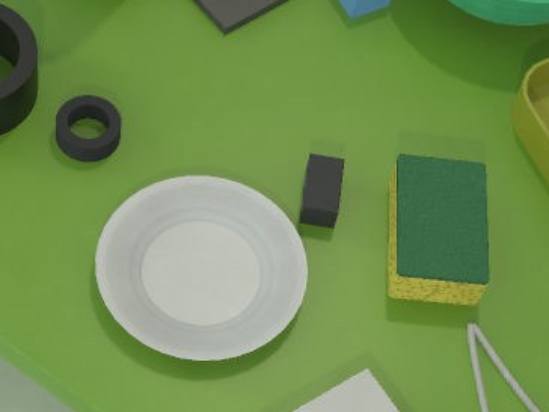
Prompt: The block located at column 322, row 190 from the surface at column 489, row 281, distance in inches? Answer in JSON.
Response: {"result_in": 5.8}

Prompt: Tell me the distance between the camera and the surface at column 65, row 141. (in inches) Answer in JSON.
Response: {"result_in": 45.7}

Prompt: At what distance from the camera does the block located at column 322, row 190 appear in inches? Answer in JSON.
Response: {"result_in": 45.6}

Prompt: I want to know how far the surface at column 454, row 272 is from the camera. (in inches) Answer in JSON.
Response: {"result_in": 44.0}

Prompt: How far back from the lens is the surface at column 466, row 169 in inches? Answer in JSON.
Response: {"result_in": 45.9}

Prompt: Can you tell how far the surface at column 489, row 281 is from the camera in inches? Answer in JSON.
Response: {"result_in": 45.8}

Prompt: camera to the surface at column 429, row 298 distance pls
(in inches) Answer in JSON.
Response: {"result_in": 44.9}

